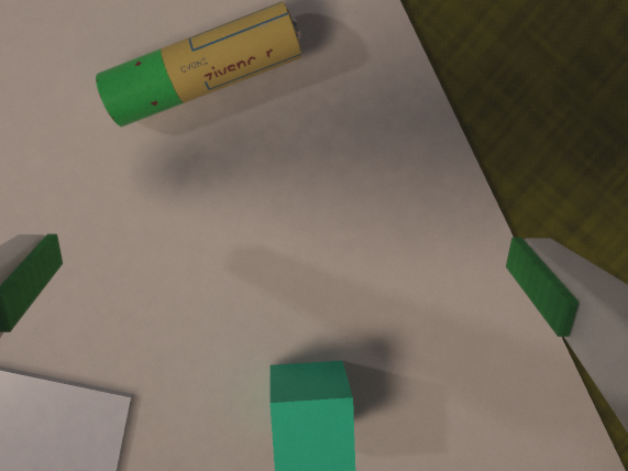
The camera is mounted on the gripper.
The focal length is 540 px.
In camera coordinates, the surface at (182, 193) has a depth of 0.149 metres.
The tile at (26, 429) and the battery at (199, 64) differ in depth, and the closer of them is the battery.
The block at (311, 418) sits 0.143 metres from the camera.
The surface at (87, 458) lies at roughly 0.162 metres from the camera.
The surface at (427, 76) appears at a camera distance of 0.147 metres.
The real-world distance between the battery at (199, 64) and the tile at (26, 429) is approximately 0.120 metres.
